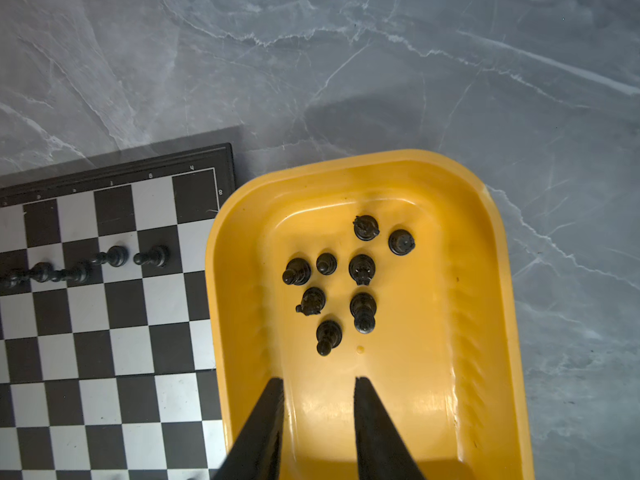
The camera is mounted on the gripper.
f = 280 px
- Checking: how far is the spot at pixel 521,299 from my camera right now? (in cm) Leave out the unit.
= 20.0
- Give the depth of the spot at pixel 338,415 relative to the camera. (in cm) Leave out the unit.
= 21.8
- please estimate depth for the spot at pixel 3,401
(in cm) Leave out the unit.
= 24.5
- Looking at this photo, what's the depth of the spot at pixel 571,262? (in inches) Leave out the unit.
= 7.6
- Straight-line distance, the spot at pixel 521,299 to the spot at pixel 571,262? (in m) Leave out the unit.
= 0.040
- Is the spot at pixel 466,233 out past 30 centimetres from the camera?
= no
